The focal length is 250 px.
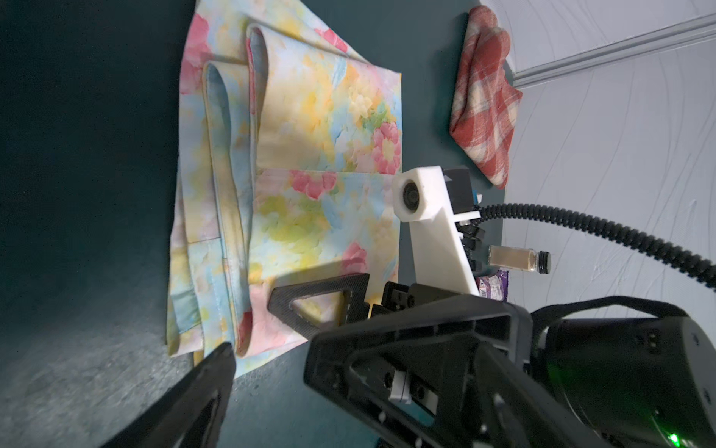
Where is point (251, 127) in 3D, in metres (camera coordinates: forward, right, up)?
(0.156, -0.067, 0.057)

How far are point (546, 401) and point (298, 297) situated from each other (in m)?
0.144

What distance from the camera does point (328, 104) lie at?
19.2 cm

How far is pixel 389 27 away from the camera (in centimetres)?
27.4

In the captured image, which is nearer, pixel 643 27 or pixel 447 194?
pixel 447 194

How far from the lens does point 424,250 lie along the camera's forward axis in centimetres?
16.5

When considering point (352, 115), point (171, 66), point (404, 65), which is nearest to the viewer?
point (171, 66)

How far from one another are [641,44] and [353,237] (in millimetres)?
744

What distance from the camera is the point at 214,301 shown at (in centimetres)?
15.8

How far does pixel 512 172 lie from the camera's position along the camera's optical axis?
0.638m

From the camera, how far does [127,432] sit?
0.193 feet

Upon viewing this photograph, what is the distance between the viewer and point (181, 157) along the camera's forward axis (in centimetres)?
14.2

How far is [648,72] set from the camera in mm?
508

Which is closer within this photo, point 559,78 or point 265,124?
point 265,124

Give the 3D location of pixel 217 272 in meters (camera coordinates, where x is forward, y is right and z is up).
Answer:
(0.158, -0.087, -0.028)

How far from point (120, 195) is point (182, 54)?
81 mm

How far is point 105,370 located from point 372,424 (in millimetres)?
138

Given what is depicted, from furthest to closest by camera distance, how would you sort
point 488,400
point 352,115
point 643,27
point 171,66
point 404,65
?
point 643,27 > point 404,65 > point 352,115 > point 171,66 > point 488,400

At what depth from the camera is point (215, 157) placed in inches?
5.91

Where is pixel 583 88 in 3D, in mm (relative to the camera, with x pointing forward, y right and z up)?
(569, 508, 285)

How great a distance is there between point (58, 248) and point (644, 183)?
0.797m

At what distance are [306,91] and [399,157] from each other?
11.9cm

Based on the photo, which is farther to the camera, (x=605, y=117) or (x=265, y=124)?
(x=605, y=117)
